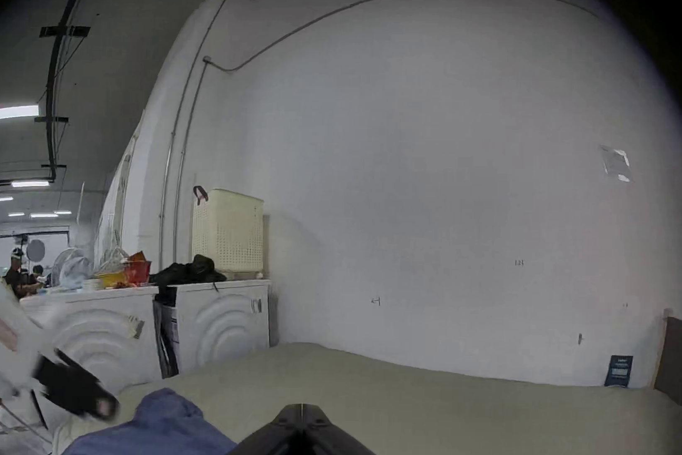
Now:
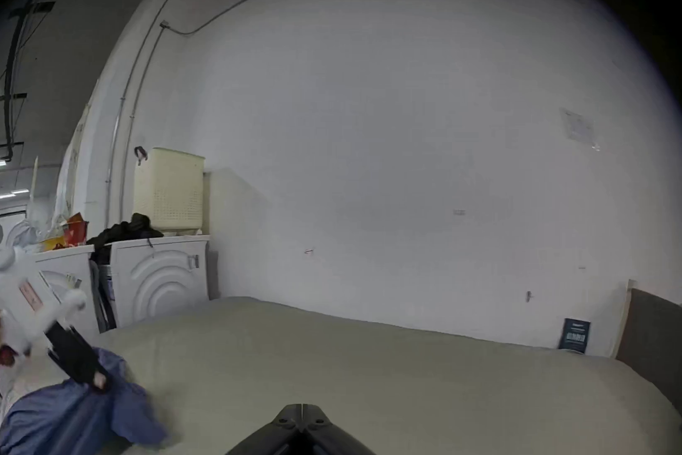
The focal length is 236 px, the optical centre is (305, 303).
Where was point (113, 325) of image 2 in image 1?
[175, 369]
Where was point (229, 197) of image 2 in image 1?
[290, 241]
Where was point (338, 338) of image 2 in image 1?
[413, 390]
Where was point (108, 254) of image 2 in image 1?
[173, 296]
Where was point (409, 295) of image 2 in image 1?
[472, 344]
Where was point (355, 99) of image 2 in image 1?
[415, 147]
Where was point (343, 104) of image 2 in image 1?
[404, 152]
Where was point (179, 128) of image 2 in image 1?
[231, 167]
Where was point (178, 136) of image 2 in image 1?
[232, 175]
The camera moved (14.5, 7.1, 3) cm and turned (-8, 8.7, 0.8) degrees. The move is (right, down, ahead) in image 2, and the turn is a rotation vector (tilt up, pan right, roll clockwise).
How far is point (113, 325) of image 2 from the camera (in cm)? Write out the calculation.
Same point in image 1: (175, 369)
Lens distortion: too large to triangulate
Depth by eye ≈ 84.0 cm
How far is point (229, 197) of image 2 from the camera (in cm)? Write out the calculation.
Same point in image 1: (290, 241)
Lens distortion: too large to triangulate
Depth by eye ≈ 123.6 cm
